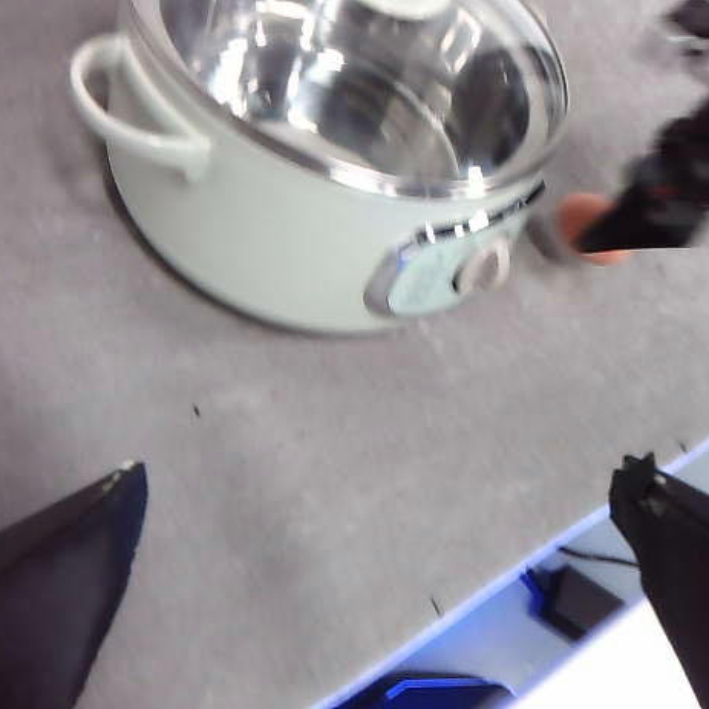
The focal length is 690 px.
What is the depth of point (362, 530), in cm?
36.4
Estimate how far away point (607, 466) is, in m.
0.442
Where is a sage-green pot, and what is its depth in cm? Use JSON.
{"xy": [248, 235], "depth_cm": 33.1}
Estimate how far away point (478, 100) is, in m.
0.435
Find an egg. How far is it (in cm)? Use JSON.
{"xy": [585, 222], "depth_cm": 48.9}
